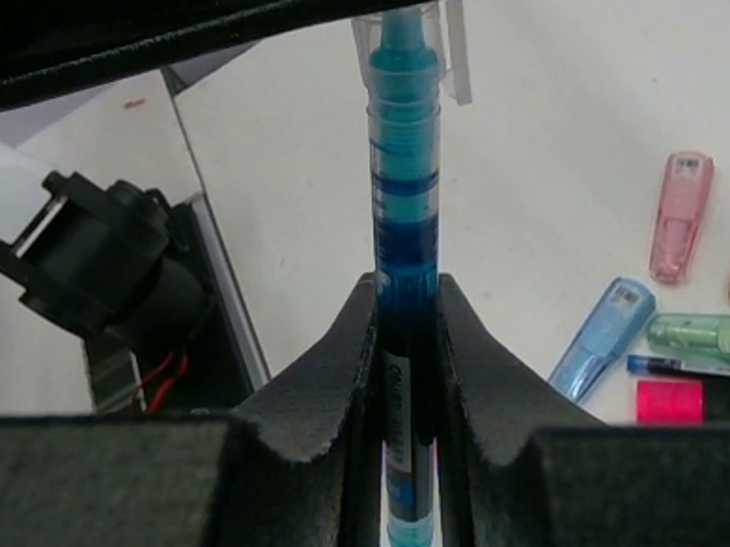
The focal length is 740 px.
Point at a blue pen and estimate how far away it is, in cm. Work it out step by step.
Position in the image: (624, 308)
Edges: (583, 325), (621, 353)
Span in pixels = √((621 − 583)² + (353 − 325)²) = 47 px
Real span ≈ 2.5 cm
Distance from the camera = focal length × real span / span in pixels = 740 × 2.5 / 47 = 39.4 cm
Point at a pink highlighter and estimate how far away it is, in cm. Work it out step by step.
Position in the image: (687, 168)
Edges: (657, 213), (701, 221)
Span in pixels = √((701 − 657)² + (221 − 213)²) = 45 px
Real span ≈ 2.5 cm
Distance from the camera = focal length × real span / span in pixels = 740 × 2.5 / 45 = 41.1 cm
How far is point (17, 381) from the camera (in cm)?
54.6
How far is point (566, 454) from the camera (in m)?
0.03
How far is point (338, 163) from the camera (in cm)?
56.2
